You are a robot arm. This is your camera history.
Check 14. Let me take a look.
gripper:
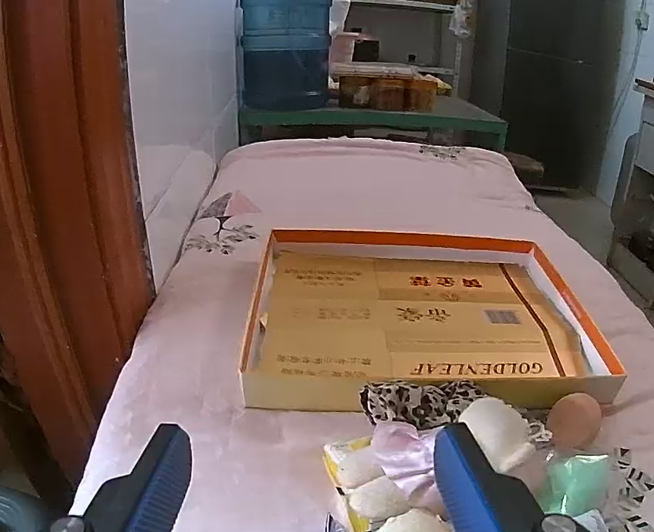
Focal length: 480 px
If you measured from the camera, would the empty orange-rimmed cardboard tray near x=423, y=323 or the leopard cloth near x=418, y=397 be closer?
the leopard cloth
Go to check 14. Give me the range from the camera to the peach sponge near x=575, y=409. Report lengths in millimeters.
about 292mm
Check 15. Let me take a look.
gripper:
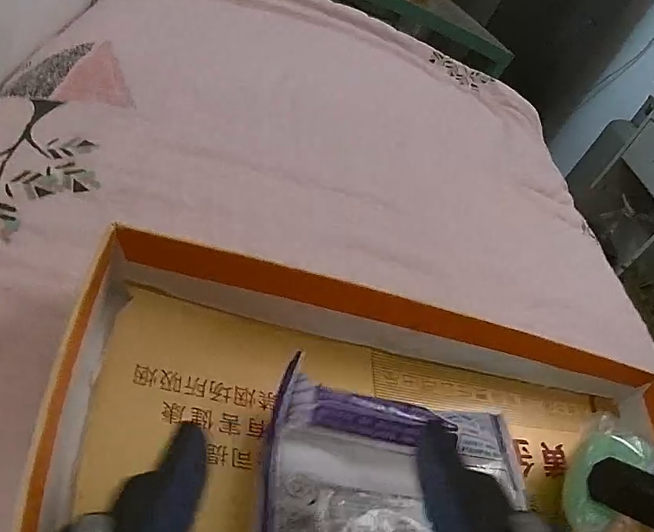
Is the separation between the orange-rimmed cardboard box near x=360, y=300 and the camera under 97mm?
no
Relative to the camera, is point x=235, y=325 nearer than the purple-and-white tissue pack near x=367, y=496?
no
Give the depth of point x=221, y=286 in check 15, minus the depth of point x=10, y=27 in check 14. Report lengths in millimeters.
-100mm
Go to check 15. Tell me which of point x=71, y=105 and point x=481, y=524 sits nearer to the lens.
point x=481, y=524
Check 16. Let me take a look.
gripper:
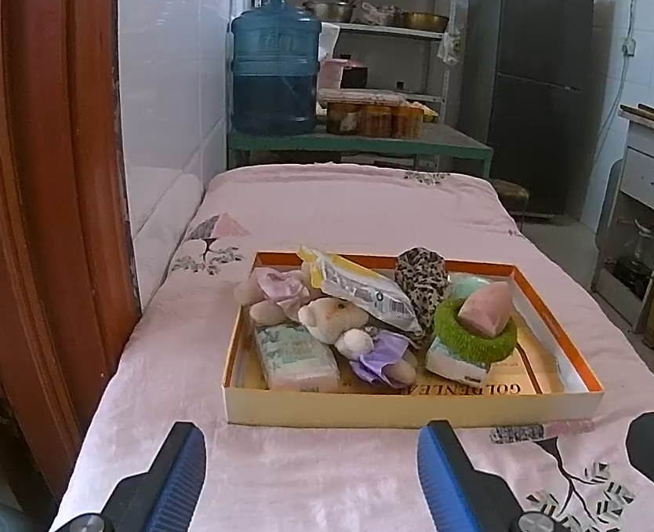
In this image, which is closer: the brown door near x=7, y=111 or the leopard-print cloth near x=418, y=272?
the brown door
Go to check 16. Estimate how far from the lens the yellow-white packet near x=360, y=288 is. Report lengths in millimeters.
about 398mm
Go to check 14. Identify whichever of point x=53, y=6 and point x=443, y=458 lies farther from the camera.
point x=53, y=6
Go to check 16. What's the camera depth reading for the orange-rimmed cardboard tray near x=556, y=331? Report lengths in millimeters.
about 420mm
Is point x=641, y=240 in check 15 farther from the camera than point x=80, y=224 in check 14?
yes
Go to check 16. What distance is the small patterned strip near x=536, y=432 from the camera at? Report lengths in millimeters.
about 333mm
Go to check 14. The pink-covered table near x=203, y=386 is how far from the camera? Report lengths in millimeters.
about 347mm
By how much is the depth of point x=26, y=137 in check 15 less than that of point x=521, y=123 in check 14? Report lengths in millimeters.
2064mm
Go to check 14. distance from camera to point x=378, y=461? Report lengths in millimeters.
about 229mm
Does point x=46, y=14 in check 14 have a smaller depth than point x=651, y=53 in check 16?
yes
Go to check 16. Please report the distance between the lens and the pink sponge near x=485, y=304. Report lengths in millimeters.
about 374mm
